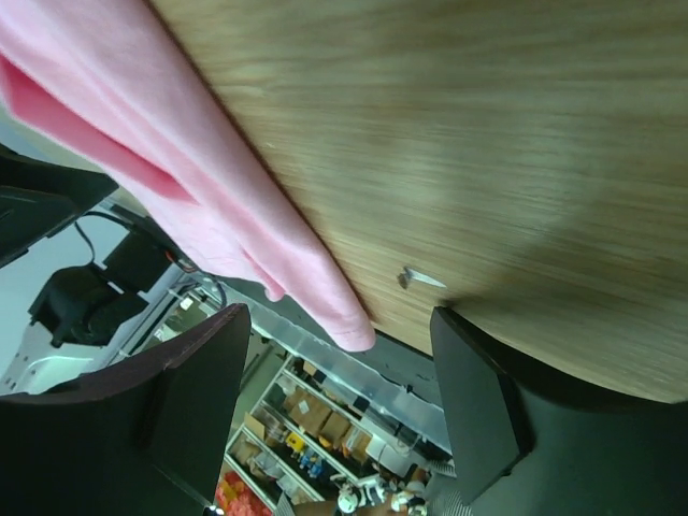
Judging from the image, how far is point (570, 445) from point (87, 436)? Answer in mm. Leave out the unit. 65
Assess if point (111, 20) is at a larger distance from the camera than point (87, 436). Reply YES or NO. YES.
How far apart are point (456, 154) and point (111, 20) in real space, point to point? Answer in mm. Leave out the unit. 88
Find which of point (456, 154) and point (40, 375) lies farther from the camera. point (40, 375)
